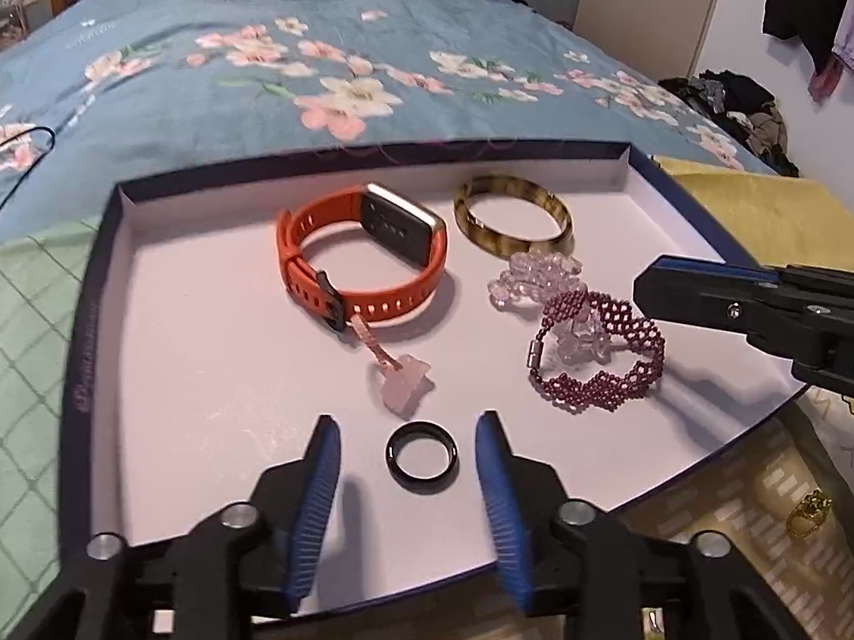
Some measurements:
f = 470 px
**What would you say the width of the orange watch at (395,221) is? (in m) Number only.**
0.066

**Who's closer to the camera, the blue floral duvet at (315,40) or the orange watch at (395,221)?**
orange watch

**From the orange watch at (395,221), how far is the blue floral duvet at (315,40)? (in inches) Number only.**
25.0

